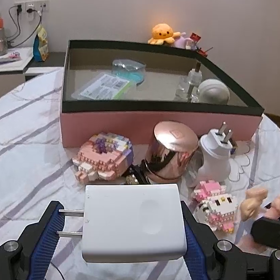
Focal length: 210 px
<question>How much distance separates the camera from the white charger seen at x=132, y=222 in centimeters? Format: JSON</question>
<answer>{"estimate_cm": 9.2}</answer>
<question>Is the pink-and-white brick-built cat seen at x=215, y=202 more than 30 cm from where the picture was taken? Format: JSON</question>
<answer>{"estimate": false}</answer>
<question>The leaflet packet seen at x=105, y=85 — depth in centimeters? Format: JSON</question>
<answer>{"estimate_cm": 27.0}</answer>
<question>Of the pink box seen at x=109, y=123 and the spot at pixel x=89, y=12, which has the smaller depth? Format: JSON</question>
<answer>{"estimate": "pink box seen at x=109, y=123"}</answer>
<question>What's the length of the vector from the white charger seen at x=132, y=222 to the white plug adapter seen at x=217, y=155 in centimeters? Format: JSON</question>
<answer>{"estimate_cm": 13.8}</answer>
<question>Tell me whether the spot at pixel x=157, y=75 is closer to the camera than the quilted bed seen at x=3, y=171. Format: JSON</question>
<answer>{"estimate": false}</answer>
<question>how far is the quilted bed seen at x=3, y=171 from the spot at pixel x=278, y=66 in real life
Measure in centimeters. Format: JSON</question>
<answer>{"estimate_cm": 221.2}</answer>
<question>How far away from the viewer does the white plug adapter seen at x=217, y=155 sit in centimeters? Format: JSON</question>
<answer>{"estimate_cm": 20.1}</answer>
